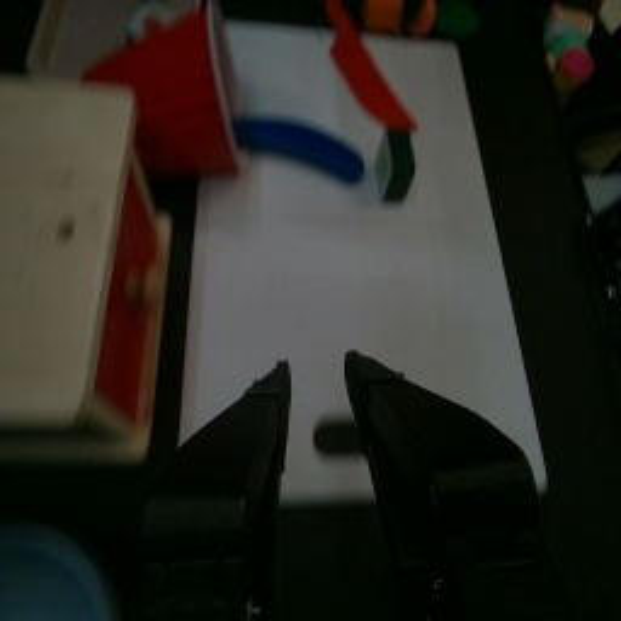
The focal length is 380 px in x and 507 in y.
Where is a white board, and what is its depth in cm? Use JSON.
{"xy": [302, 265], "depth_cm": 29.3}
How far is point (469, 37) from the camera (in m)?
0.426
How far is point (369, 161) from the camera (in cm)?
33.8
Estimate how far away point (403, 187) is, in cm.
31.1
